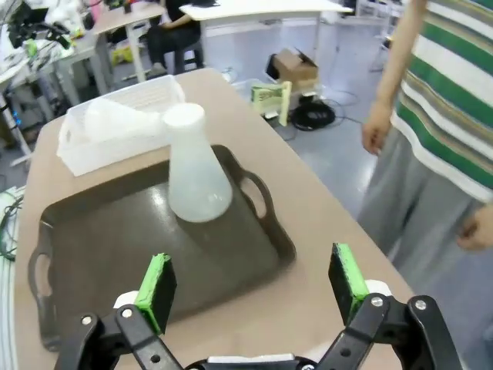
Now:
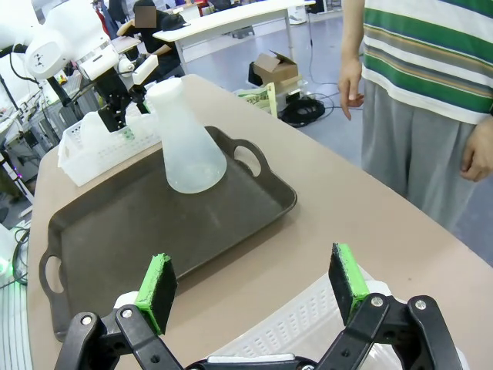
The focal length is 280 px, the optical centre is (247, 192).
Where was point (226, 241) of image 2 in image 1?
[220, 283]
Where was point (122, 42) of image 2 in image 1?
[147, 9]
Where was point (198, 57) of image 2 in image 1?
[219, 34]
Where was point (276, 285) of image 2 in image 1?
[261, 339]
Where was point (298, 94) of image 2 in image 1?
[312, 97]
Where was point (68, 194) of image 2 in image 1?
[65, 182]
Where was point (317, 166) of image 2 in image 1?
[323, 218]
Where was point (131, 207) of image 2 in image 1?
[128, 218]
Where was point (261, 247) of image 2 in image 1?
[253, 298]
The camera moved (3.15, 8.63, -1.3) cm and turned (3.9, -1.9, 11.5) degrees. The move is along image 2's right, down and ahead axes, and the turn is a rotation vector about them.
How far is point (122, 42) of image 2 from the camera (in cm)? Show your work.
Same point in image 1: (147, 9)
Lens distortion: too large to triangulate
Estimated depth ≈ 215.5 cm
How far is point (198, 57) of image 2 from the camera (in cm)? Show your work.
Same point in image 1: (219, 34)
Lens distortion: too large to triangulate
Estimated depth ≈ 391.5 cm
